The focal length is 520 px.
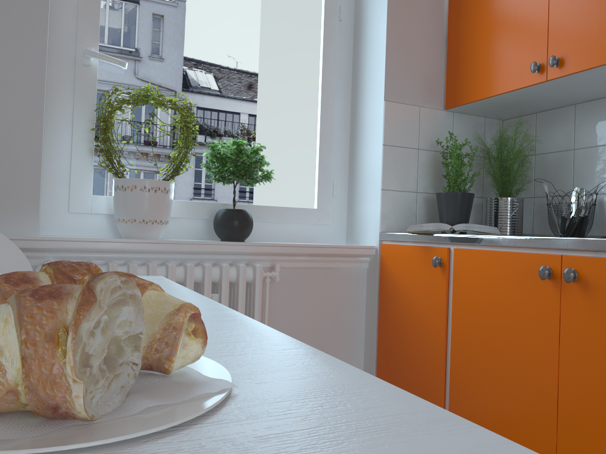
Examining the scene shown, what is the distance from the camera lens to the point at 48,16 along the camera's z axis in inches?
68.6

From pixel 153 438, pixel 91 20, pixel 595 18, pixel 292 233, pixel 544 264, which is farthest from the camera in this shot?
pixel 292 233

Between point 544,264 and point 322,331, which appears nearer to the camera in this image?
point 544,264

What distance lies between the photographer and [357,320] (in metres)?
2.23

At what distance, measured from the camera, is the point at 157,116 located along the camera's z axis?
6.73ft

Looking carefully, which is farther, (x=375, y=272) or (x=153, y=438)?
(x=375, y=272)

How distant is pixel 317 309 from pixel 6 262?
4.31 feet

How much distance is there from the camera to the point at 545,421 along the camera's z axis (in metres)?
1.42

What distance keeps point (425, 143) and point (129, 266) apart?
4.38ft

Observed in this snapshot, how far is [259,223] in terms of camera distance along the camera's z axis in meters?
2.24

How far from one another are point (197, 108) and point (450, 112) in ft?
3.64

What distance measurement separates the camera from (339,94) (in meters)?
2.41

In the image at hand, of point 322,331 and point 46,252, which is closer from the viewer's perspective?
point 46,252

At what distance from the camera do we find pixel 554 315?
55.7 inches

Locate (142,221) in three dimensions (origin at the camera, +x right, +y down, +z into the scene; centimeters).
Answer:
(-50, 0, 182)

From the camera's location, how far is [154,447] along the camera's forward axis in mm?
188

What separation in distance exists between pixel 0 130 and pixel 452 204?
1.64 meters

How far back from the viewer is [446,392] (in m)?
1.80

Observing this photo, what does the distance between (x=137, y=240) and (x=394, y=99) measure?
3.94ft

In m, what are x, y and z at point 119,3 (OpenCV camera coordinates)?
(-0.64, -0.83, 1.99)

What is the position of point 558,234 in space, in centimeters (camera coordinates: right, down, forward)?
(112, 5, 217)

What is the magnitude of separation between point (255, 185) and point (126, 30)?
2.52ft

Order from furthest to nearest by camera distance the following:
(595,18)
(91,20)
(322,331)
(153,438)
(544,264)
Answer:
(322,331) > (91,20) > (595,18) > (544,264) > (153,438)
